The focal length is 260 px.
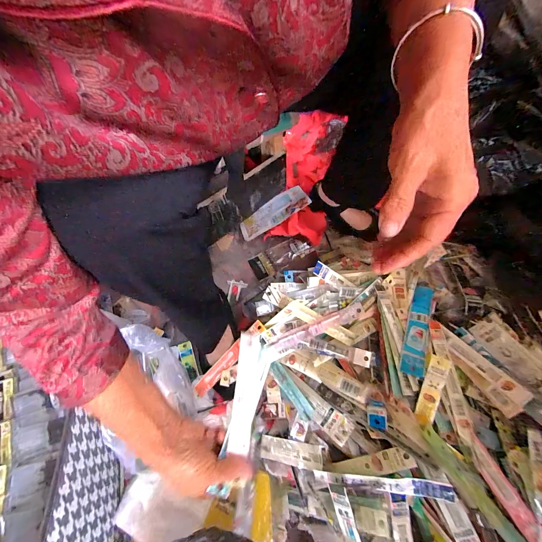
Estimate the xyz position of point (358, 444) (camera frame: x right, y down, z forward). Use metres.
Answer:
(0.137, 0.272, 0.401)

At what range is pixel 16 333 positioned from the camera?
0.226 metres

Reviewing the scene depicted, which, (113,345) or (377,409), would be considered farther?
(377,409)

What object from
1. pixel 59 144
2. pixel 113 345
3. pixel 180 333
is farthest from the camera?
pixel 180 333

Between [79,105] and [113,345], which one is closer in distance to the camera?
[79,105]

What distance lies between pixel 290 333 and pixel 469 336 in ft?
0.961

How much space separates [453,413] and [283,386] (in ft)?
0.855

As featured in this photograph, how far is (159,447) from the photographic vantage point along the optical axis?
0.907ft

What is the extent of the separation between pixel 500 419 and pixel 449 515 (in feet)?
0.541

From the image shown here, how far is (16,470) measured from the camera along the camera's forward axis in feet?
1.264

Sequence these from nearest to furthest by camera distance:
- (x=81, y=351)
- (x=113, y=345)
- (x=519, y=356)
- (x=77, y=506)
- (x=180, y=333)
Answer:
1. (x=81, y=351)
2. (x=113, y=345)
3. (x=77, y=506)
4. (x=519, y=356)
5. (x=180, y=333)

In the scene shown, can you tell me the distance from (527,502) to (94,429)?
607 mm

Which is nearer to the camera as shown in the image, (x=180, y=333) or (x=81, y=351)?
(x=81, y=351)

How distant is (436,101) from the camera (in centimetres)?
16.6

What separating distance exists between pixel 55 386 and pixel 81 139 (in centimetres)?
24.1

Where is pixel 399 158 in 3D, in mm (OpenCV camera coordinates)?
(89, -78, 177)

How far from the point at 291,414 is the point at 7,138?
45.9 centimetres

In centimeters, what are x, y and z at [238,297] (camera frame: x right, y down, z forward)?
(-7.3, 5.9, 57.1)

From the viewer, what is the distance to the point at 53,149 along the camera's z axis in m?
0.106

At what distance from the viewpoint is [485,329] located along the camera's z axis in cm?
41.8

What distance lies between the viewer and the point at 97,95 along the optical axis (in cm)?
12.4

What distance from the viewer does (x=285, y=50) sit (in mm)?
166

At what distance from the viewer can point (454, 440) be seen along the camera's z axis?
37.4 centimetres
